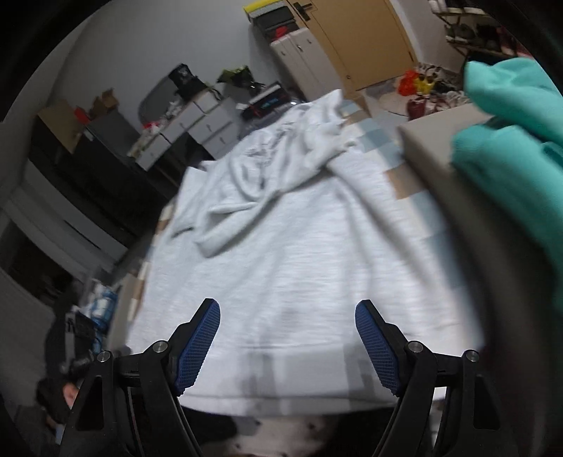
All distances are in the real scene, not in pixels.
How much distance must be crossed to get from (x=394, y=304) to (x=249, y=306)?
0.534 feet

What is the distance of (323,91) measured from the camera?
1213 mm

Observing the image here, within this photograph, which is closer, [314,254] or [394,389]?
[394,389]

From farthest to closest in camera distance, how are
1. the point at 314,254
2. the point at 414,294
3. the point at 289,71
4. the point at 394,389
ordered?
the point at 289,71, the point at 314,254, the point at 414,294, the point at 394,389

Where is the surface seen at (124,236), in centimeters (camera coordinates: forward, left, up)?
(217.7, 206.9, 8.5)

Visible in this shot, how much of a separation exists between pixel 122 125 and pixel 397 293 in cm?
250.2

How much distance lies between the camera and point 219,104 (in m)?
1.34

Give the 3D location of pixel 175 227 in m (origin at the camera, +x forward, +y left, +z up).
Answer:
(0.474, 0.270, 0.038)

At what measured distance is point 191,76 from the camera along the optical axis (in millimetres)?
1148

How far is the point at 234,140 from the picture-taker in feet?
5.09

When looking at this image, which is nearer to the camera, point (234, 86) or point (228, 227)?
point (228, 227)

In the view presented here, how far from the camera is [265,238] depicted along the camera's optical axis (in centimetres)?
30.6

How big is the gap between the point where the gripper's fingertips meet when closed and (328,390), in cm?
9.7

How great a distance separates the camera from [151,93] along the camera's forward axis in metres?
1.37

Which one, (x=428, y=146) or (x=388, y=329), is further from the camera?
(x=428, y=146)

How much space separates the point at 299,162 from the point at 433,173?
0.20m

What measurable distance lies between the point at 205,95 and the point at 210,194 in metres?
1.40

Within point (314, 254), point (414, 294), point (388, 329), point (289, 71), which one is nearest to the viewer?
point (388, 329)

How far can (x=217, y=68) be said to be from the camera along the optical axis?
138.2 centimetres

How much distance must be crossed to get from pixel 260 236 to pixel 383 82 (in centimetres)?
208.3

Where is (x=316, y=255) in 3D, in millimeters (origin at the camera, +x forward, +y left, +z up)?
(233, -31, -13)

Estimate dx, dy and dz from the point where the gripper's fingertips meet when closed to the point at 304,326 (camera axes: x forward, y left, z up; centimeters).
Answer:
(6.5, -1.4, -4.2)

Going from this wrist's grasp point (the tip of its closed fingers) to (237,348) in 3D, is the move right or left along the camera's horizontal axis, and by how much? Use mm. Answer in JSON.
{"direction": "left", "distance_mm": 58}

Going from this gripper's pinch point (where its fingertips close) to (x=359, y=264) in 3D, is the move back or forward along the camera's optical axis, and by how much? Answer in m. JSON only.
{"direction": "forward", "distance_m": 0.065}

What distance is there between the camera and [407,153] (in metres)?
0.25

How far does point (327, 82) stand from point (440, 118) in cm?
134.4

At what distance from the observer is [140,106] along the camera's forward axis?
1439 mm
